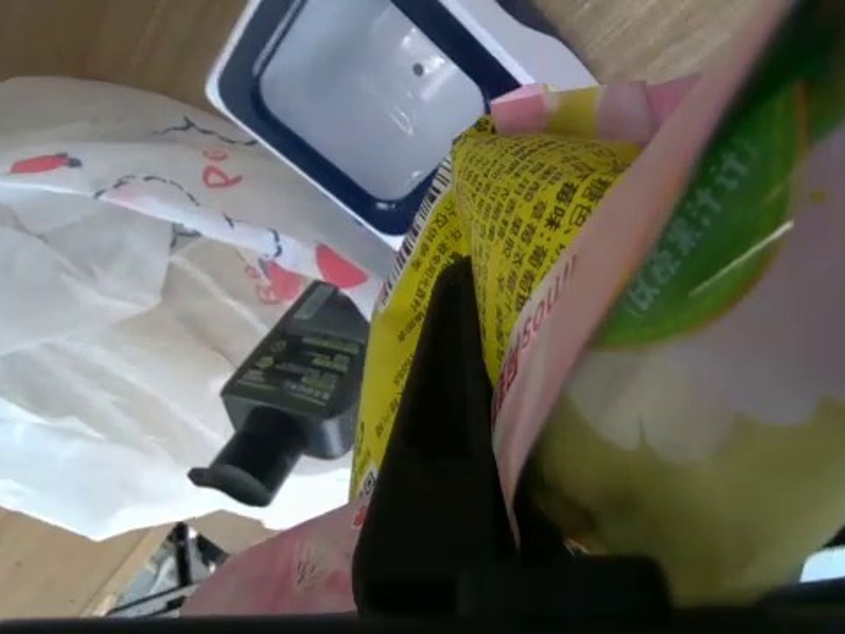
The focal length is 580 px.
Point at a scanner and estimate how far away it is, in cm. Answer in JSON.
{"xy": [370, 88], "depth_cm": 19.3}
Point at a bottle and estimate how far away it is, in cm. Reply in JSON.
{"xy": [291, 379], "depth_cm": 27.2}
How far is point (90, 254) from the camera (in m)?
0.35
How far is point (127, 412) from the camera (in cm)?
36.9
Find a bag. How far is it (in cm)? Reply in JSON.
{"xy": [46, 317], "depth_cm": 34.2}
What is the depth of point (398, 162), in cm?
21.0
